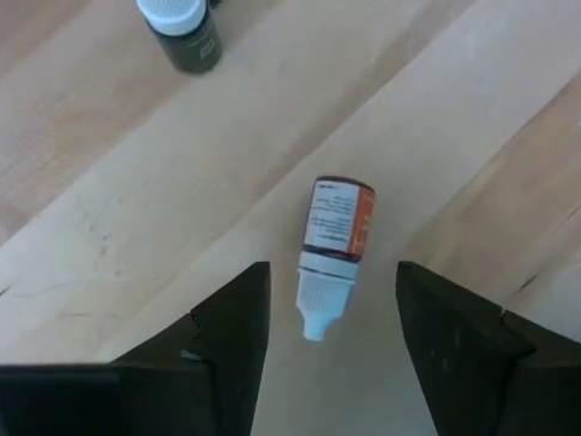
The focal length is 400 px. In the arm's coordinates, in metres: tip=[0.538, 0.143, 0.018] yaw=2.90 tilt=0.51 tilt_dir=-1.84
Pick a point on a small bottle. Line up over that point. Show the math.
Small bottle: at (343, 195)
Where the gripper would land: (338, 283)
Offset right in the image ~ 0.001 m
Offset up in the image ~ 0.025 m
Image right, in the arm's axes = (cos(yaw), sin(yaw)) = (cos(2.90), sin(2.90)) = (-0.971, 0.239)
Image up, in the arm's axes = (-sin(yaw), cos(yaw)) = (-0.239, -0.971)
Move = offset right * image right + offset up * image up = 0.001 * (-0.971, 0.239) + 0.025 * (-0.239, -0.971) = (-0.007, -0.024) m
Goal = tip + move = (0.538, 0.143) + (-0.007, -0.024) = (0.531, 0.119) m
Distance to move = sqrt((-0.007)**2 + (-0.024)**2) = 0.025 m
Lined up already (within 0.02 m)? 0.025 >= 0.02, so no
